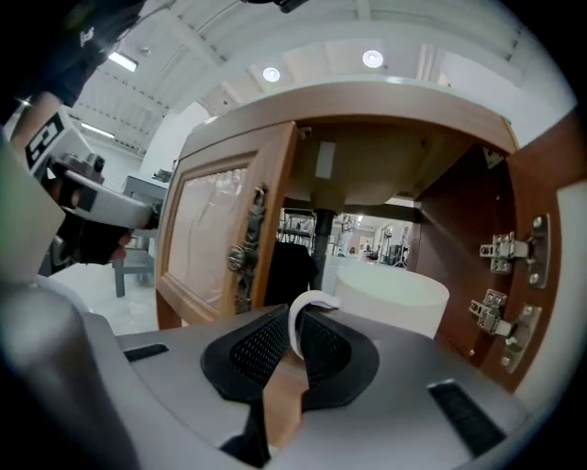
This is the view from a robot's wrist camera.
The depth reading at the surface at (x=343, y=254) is 4.21 m.
